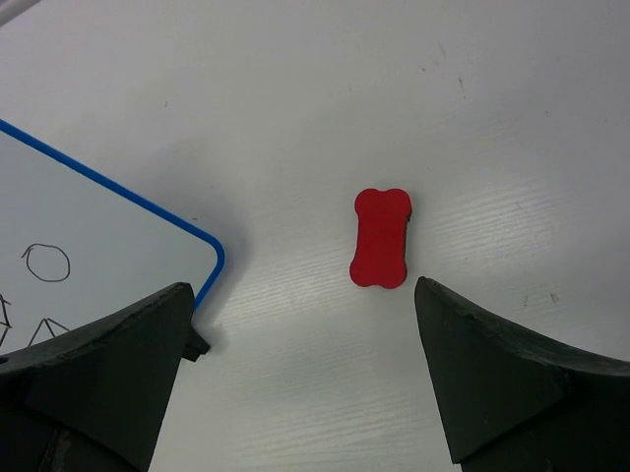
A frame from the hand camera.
**Question:** Would the right arm have the shorter reach to the board at <89, 248>, if arms stood at the photo's left and right edges?
**Answer:** No.

**Question:** Would someone who claims the board at <89, 248> lies right of the image centre be mistaken?
**Answer:** Yes.

**Question:** If the eraser slid a bit leftward in the camera's view, would the room between it and the gripper become smaller or larger?
**Answer:** Smaller.

